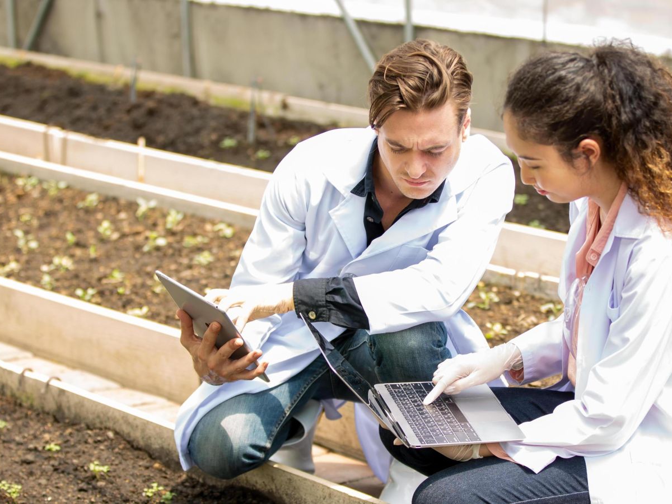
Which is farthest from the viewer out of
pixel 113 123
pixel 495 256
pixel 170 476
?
pixel 113 123

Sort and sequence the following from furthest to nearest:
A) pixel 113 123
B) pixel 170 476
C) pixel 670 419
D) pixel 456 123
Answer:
1. pixel 113 123
2. pixel 170 476
3. pixel 456 123
4. pixel 670 419

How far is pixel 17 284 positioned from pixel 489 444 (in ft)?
7.95

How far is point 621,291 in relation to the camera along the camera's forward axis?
2.03 m

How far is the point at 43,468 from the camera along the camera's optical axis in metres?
2.92

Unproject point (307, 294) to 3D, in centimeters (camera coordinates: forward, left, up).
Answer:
(243, 8, -11)

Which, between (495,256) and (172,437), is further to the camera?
(495,256)

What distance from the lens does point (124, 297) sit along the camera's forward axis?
3.95 meters

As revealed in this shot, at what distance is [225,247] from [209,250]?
0.08 metres

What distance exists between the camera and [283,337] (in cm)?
271

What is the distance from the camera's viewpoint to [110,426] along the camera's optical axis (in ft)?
10.2

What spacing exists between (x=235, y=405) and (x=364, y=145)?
0.86 meters

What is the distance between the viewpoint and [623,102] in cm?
192

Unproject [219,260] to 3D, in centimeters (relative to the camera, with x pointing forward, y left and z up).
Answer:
(425, 56, -4)

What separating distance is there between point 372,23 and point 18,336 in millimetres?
3839

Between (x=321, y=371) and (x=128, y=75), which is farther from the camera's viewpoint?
(x=128, y=75)

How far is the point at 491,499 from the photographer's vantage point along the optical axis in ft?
6.78

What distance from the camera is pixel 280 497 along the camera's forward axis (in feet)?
8.96

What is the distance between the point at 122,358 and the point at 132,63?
472cm

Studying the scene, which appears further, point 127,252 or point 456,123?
point 127,252

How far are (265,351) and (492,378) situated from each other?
71 cm

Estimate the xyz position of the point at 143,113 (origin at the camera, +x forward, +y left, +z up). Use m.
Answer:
(6.45, 1.40, 1.01)

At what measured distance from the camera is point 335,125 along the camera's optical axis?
6.18 m
